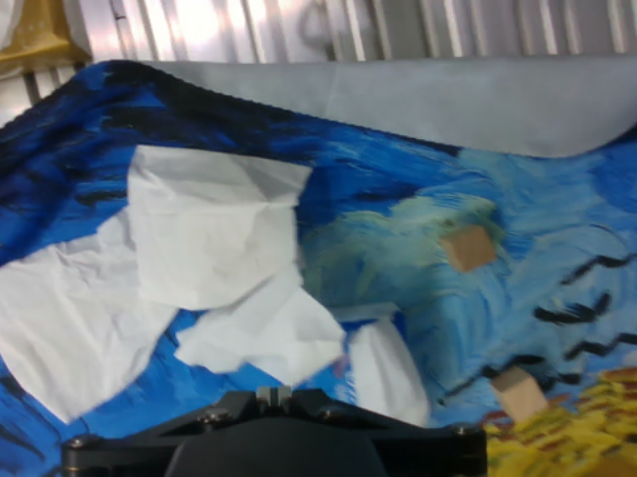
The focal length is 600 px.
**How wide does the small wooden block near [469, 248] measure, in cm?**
3.5 centimetres

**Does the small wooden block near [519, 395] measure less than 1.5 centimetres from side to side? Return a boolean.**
false

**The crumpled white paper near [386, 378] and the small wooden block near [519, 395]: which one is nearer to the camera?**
the crumpled white paper

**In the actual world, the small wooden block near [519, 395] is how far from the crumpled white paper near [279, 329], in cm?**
21.3 centimetres

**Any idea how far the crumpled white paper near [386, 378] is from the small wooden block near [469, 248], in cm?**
12.7 centimetres

